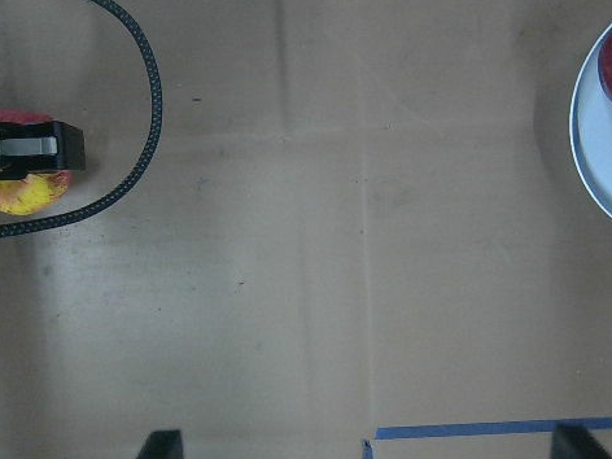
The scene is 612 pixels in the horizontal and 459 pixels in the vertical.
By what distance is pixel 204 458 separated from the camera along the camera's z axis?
48.8 centimetres

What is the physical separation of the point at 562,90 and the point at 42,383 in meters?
0.46

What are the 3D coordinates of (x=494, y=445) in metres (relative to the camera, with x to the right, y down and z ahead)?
(0.151, 0.173, 0.479)

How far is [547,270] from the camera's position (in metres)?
0.46

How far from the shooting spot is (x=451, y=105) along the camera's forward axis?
43.8 centimetres

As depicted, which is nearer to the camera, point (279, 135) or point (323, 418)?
point (279, 135)

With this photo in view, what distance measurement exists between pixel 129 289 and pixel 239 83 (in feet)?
0.58

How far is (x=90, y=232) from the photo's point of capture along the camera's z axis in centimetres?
46.1

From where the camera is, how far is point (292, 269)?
1.512 ft

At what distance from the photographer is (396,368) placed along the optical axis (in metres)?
0.47

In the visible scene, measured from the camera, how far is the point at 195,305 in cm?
46.8

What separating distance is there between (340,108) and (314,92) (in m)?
0.02

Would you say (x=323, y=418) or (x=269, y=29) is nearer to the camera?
(x=269, y=29)

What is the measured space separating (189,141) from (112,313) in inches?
5.77

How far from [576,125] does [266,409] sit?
1.045 ft

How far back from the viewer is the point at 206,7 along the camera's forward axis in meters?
0.43

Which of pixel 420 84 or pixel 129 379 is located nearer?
pixel 420 84

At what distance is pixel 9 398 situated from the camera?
0.48 meters

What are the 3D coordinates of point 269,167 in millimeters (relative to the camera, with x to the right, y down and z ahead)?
(-27, -46, 449)

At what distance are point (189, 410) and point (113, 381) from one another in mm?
64

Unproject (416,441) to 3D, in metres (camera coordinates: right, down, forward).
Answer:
(0.089, 0.170, 0.481)
